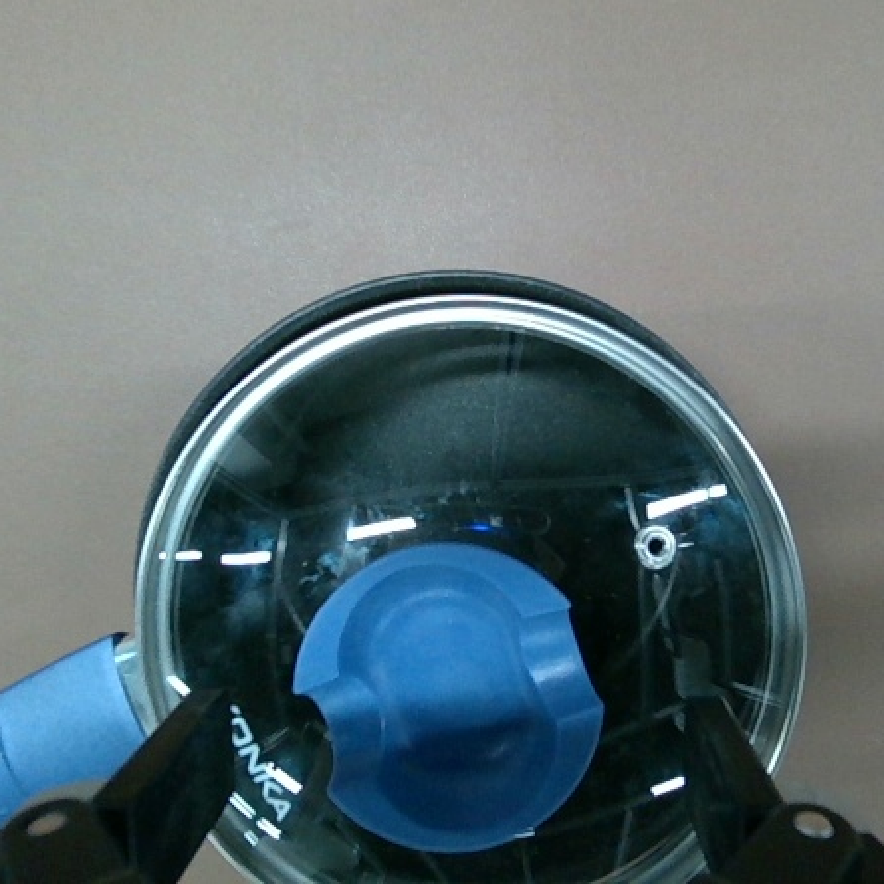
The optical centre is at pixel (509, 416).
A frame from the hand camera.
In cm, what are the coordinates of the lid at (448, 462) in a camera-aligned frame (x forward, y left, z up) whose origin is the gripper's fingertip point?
(3.5, 0.5, 5.0)
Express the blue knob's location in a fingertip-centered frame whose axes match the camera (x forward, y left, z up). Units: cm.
(-0.7, 0.4, 1.1)
